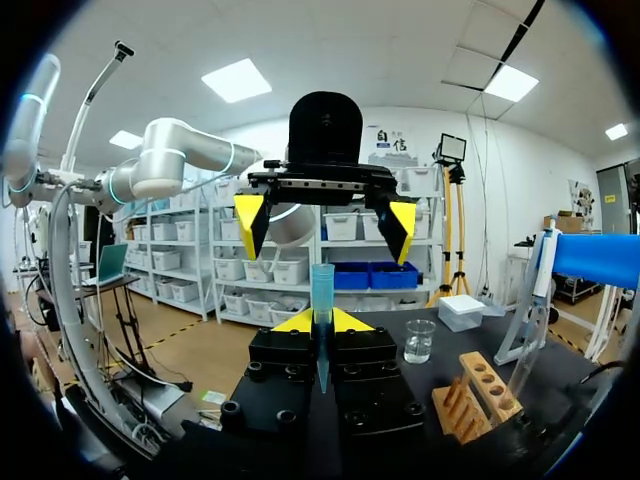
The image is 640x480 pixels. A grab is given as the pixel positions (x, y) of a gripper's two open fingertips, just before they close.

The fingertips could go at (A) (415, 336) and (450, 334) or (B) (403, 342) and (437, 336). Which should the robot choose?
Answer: B

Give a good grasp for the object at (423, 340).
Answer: [[399, 336], [438, 338]]

